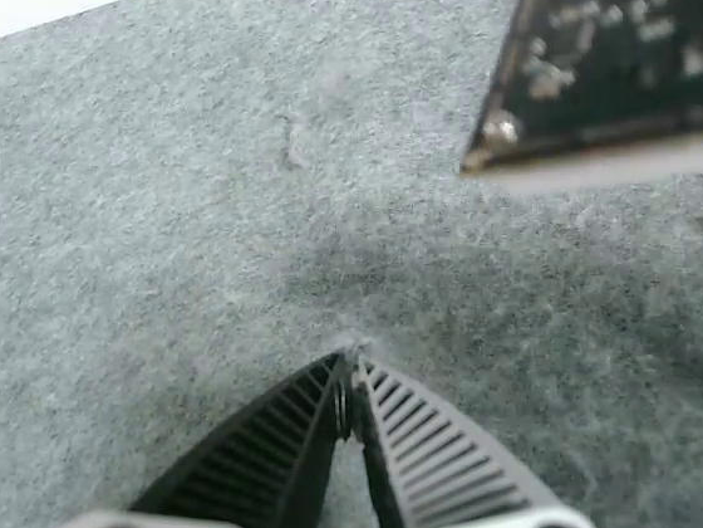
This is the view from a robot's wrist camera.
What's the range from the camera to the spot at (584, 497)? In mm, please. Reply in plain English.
The camera is separated from the spot at (584, 497) by 161 mm.
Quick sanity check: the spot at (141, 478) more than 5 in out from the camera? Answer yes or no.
Yes
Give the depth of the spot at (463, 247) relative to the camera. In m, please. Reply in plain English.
The spot at (463, 247) appears at a camera distance of 0.221 m.
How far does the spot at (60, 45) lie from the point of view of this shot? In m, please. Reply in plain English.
The spot at (60, 45) is at a depth of 0.417 m.
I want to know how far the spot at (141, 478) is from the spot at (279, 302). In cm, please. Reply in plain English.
The direct distance between the spot at (141, 478) and the spot at (279, 302) works out to 8.1 cm.
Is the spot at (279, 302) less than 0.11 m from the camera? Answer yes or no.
No
